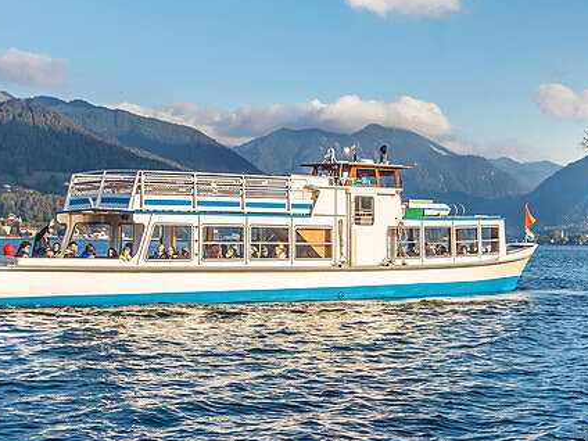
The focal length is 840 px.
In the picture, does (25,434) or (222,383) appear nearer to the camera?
(25,434)

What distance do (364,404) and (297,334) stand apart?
30.1ft

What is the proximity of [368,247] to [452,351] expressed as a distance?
39.6ft

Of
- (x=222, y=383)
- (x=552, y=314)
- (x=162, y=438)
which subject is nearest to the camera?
(x=162, y=438)

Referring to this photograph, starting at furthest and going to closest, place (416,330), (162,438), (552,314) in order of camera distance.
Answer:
1. (552,314)
2. (416,330)
3. (162,438)

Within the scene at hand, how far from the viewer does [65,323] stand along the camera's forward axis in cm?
2659

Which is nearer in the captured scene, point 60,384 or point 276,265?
point 60,384

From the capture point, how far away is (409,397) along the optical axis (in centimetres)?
1595

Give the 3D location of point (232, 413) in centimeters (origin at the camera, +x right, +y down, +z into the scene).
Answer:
(-99, 324, 1464)

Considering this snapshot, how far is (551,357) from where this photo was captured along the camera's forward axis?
20822 millimetres

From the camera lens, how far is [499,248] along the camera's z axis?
37006 millimetres

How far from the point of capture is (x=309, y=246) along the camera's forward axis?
33083 mm

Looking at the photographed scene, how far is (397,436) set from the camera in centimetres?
1289

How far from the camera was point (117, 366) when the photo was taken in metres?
19.6

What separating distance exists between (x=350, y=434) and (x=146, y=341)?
11335 mm

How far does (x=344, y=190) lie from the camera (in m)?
33.1

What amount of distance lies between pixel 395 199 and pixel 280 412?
20209 mm

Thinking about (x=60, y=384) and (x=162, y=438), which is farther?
(x=60, y=384)

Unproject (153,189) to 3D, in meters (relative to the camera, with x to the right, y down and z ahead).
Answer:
(-5.09, -1.20, 31.38)

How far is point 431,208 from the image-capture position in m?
36.5

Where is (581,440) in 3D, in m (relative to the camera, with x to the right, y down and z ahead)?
(4.30, 3.26, 12.43)

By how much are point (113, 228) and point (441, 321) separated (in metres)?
12.9

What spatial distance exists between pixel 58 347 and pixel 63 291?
24.5ft
